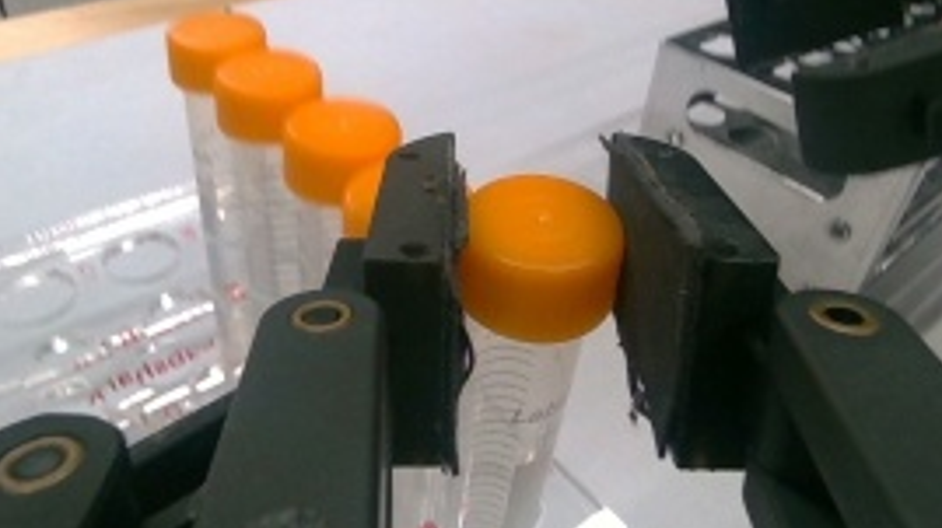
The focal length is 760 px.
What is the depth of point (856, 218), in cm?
25.6
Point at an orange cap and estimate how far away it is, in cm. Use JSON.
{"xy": [541, 260], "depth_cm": 8.7}
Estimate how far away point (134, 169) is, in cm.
32.5
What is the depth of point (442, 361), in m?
0.077
